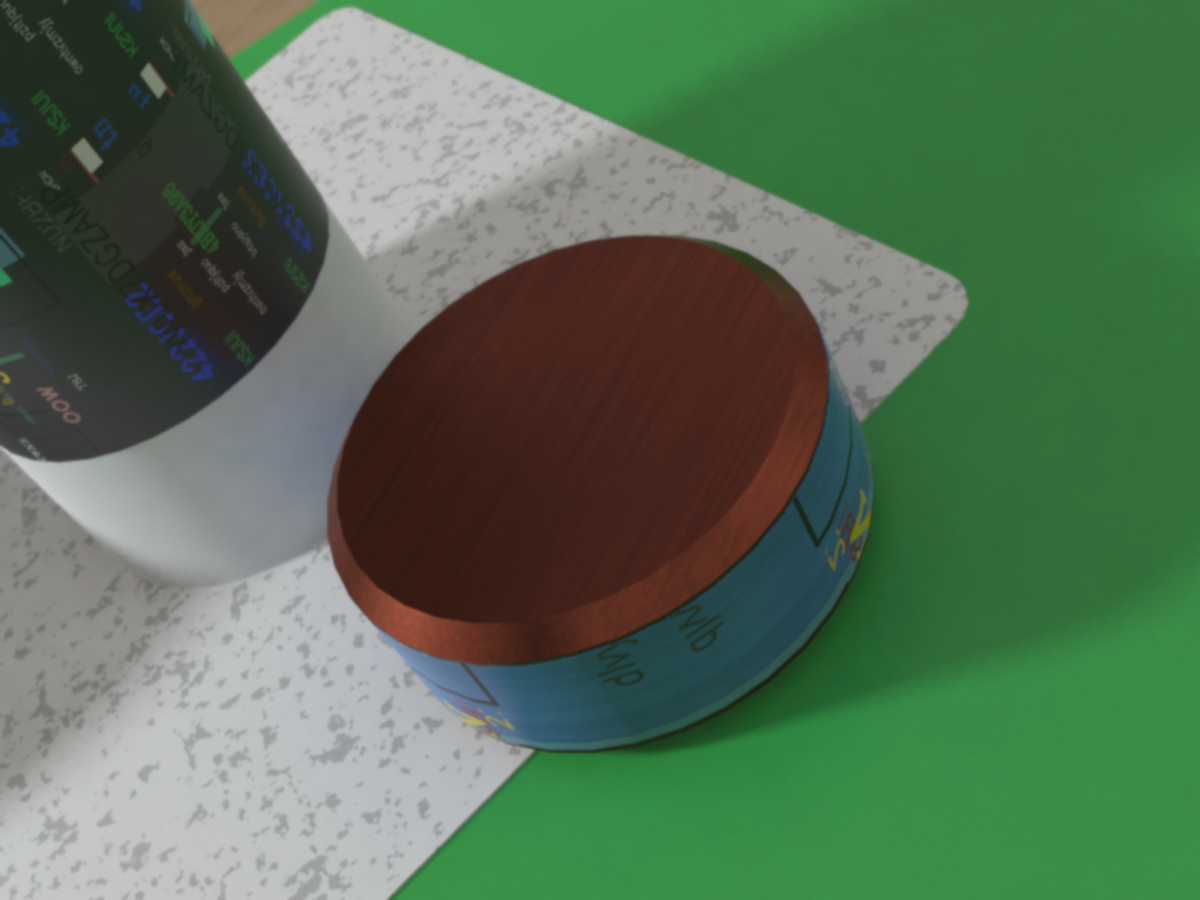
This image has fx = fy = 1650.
[request] If you stretched a string from the can at (605, 493) straight to the point at (293, 131), how long would it be, in cm?
[reply] approximately 20.1cm
[request] Could you check if the can at (605, 493) is closer to the camera than 10cm?
[reply] no
[request] Give me the range from the camera to the point at (149, 1). Answer in cm.
[reply] approximately 26.0cm
[request] Kindly provide the distance between the point at (993, 800) and the point at (149, 1). Answer in cm.
[reply] approximately 17.5cm
